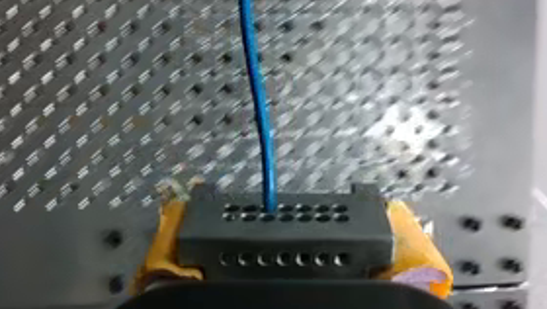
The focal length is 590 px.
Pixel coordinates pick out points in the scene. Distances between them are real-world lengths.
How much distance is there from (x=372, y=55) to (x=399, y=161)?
7.4 cm

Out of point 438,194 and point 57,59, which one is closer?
point 57,59

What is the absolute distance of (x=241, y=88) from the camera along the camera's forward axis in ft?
1.259

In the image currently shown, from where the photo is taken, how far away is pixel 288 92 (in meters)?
0.388

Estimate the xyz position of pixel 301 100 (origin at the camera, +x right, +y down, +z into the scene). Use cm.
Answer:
(1.9, -3.6, 38.8)

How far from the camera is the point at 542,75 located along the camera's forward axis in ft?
1.361

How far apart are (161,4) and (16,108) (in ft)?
0.370

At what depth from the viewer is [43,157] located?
37.8 cm

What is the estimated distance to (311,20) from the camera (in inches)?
15.06

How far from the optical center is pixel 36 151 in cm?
37.7

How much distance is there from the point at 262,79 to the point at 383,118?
8.6 cm

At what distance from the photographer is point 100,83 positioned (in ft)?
1.231

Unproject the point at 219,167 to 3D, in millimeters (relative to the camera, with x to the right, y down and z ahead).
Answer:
(-35, 8, 388)

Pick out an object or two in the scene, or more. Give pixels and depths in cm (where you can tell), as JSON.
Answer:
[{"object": "table", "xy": [6, 36], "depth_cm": 36.7}, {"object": "connector", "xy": [286, 231]}]

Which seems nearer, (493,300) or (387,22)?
(387,22)

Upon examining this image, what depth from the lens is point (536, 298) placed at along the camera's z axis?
1.447 ft

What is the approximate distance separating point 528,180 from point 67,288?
31.9cm
